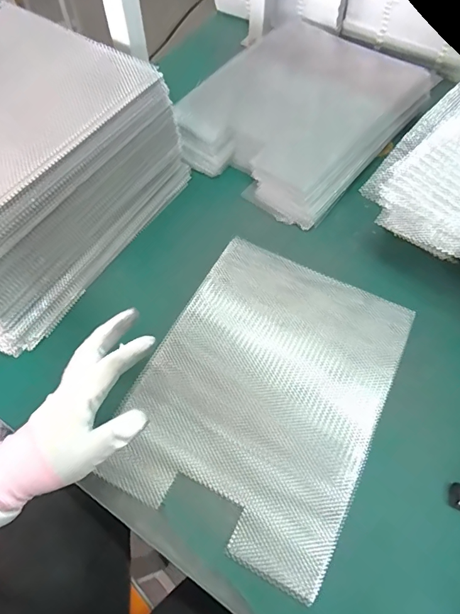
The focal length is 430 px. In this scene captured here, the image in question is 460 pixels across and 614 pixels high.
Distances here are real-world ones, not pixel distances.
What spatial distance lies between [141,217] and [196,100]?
7.93 inches

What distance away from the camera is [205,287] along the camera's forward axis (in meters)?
0.519

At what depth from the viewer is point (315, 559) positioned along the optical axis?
0.394 m

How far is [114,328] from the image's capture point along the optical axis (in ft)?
1.274

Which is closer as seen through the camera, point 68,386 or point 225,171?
point 68,386

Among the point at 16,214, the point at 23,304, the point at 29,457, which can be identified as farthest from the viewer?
the point at 23,304

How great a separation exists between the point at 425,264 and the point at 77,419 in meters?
0.463

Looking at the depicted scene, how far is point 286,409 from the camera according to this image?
1.540 ft

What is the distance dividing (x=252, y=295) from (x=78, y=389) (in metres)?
0.238

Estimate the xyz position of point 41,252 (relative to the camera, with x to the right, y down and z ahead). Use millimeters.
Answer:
(-200, -58, 452)

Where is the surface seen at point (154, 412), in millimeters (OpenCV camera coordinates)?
(-80, 112, 454)

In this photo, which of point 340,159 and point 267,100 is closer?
point 340,159

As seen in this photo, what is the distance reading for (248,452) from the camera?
44.7 cm

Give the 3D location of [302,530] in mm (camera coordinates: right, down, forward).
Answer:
(69, 213, 408)

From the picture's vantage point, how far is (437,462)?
443 millimetres

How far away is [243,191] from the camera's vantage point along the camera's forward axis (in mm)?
603

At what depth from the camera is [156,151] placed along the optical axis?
0.543 meters

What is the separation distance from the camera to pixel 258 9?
743 mm

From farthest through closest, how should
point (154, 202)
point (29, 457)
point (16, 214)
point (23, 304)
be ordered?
point (154, 202)
point (23, 304)
point (16, 214)
point (29, 457)

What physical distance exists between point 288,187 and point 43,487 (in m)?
0.441

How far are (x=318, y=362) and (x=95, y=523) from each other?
1.158 ft

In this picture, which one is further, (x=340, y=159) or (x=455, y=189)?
(x=340, y=159)

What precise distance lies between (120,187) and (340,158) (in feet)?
0.953
